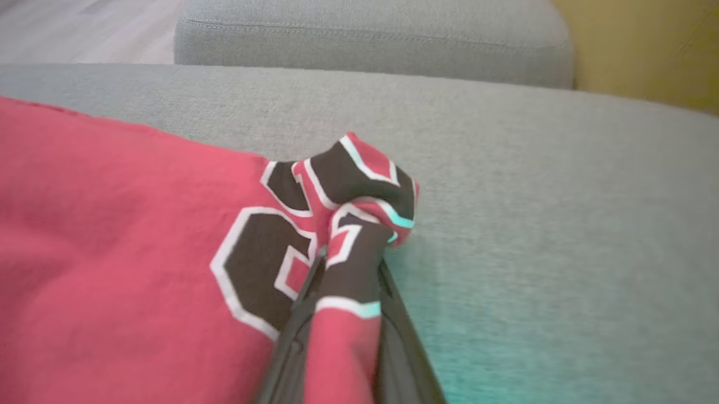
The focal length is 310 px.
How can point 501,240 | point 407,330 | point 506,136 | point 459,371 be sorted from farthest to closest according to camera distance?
1. point 506,136
2. point 501,240
3. point 459,371
4. point 407,330

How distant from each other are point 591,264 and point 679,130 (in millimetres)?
176

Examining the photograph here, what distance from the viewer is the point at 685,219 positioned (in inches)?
6.20

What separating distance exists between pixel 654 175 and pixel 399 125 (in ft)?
0.486

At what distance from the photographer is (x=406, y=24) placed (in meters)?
0.395

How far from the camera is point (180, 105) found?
0.200 metres

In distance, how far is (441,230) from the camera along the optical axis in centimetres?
13.9

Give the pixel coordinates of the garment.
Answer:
(98,259)

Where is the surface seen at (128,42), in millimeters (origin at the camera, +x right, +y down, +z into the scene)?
(-807, -560, 1076)

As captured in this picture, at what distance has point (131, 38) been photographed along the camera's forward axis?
43.13 inches

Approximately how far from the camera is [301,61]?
408mm

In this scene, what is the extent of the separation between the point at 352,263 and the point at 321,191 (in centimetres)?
3.4

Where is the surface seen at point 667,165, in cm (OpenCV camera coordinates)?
(18.6, -2.2, 19.2)

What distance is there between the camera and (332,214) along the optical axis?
3.94 inches

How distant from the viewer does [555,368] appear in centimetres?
10.4

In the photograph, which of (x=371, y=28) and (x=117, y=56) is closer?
(x=371, y=28)

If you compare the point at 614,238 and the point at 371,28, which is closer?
the point at 614,238

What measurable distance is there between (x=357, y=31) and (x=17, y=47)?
1.460 meters
